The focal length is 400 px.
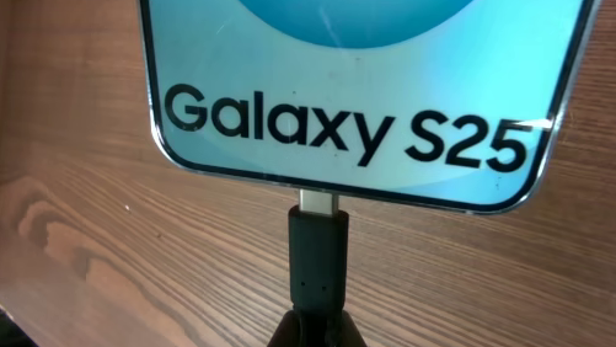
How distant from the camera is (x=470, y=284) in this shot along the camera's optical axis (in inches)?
9.83

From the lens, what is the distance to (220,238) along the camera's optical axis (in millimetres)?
380

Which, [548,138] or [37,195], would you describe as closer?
[548,138]

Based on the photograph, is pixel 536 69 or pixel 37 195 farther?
pixel 37 195

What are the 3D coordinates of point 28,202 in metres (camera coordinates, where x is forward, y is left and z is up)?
(0.620, 0.430, -0.045)

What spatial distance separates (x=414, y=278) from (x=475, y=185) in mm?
222

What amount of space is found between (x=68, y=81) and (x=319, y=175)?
0.604 m

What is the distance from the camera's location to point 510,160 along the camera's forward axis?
6.2 centimetres

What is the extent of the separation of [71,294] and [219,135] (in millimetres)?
578

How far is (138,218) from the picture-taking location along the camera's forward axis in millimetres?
456

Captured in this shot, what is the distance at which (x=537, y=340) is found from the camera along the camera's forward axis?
22.7cm

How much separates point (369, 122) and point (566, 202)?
0.210m

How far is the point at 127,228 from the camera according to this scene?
468 millimetres

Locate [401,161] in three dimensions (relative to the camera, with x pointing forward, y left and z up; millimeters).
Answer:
(67, -16, 2)

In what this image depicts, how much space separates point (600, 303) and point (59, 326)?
0.629 meters

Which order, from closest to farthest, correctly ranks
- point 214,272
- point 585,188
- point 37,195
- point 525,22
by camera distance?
point 525,22, point 585,188, point 214,272, point 37,195

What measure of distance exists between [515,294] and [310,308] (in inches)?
7.79

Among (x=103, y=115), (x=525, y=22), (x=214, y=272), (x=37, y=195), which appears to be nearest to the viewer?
(x=525, y=22)

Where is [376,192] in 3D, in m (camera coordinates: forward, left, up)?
(0.070, -0.012, -0.003)

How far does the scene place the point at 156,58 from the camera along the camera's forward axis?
0.072m

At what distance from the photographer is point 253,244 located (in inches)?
13.98

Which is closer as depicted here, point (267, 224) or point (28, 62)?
point (267, 224)

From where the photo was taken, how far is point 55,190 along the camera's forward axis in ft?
1.875
